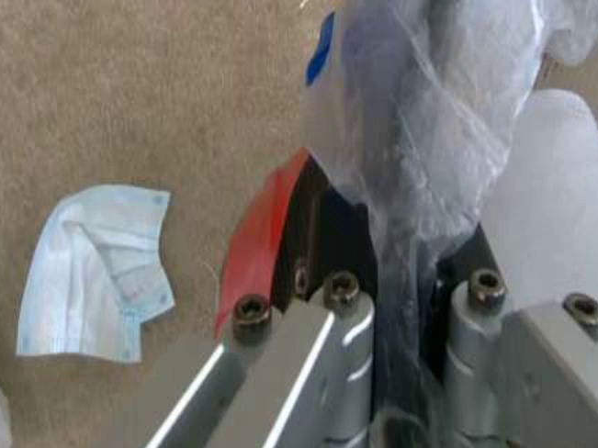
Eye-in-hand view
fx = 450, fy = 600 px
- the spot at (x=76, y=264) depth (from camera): 374 mm
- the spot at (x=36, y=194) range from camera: 396 mm
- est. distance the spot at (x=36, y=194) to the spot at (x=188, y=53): 160 mm
